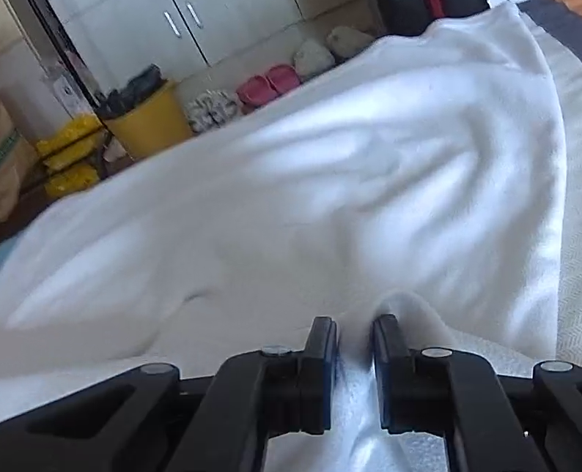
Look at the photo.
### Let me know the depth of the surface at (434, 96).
Roughly 351 mm.

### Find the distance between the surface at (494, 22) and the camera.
Roughly 398 mm.

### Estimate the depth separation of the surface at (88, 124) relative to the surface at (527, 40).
Roughly 1434 mm.

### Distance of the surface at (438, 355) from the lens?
Roughly 97 mm.

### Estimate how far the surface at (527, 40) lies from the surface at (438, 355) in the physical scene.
Roughly 334 mm.

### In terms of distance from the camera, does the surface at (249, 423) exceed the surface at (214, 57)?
No.

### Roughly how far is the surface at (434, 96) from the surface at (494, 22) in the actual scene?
Roughly 114 mm.

